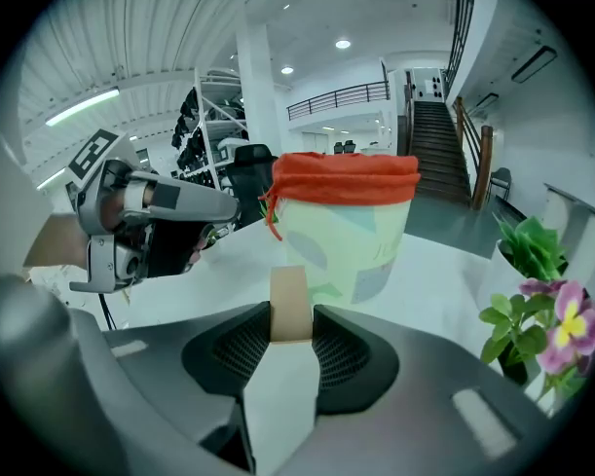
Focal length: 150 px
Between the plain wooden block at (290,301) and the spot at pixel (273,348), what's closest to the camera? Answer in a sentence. In this photo, of the plain wooden block at (290,301) and the spot at pixel (273,348), the one closer to the camera is the plain wooden block at (290,301).
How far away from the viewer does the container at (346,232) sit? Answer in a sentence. The distance between the lens and the container at (346,232) is 13.0 cm.
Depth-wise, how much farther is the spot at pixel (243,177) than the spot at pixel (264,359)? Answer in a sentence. With the spot at pixel (264,359) set to zero depth, the spot at pixel (243,177) sits at 110.9 cm.
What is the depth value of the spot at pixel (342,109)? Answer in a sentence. In camera coordinates, the spot at pixel (342,109) has a depth of 402.9 cm.
